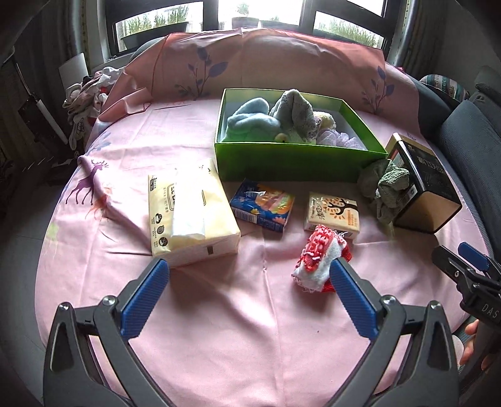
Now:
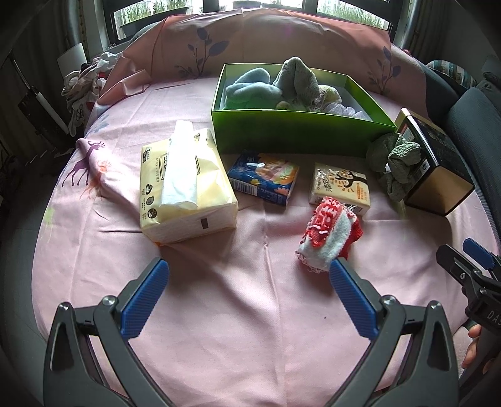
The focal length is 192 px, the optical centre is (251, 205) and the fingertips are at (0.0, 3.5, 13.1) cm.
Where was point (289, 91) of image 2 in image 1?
[286, 121]
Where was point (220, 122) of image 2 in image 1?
[222, 153]
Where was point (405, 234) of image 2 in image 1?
[393, 254]
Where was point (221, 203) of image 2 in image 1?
[226, 234]
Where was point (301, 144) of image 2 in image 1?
[297, 172]
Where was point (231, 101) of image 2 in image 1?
[232, 131]
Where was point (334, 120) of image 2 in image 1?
[328, 150]
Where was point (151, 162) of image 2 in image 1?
[159, 191]
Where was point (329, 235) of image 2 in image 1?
[321, 261]
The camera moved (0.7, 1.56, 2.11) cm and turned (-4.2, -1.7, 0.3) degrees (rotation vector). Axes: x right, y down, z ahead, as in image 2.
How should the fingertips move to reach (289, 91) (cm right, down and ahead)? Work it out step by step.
Same point in image 1: (286, 121)
Lens distortion: too large to triangulate
Depth ~ 21.7 cm
Right of the camera ~ 5.0 cm
Down from the camera ~ -14.9 cm
From the fingertips = (right, down, depth) - fingertips = (5.0, -14.9, 21.7) - (0.0, 3.5, 13.1) = (5.0, -18.4, 8.6) cm
If I closed now, would that point be between the fingertips? no
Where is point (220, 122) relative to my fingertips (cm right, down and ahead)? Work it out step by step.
Same point in image 1: (222, 153)
Lens distortion: too large to triangulate
Depth ~ 21.4 cm
Right of the camera ~ -3.7 cm
Down from the camera ~ -10.0 cm
From the fingertips = (right, down, depth) - fingertips = (-3.7, -10.0, 21.4) - (0.0, 3.5, 13.1) = (-3.7, -13.5, 8.3) cm
If I closed now, would that point be between the fingertips? no
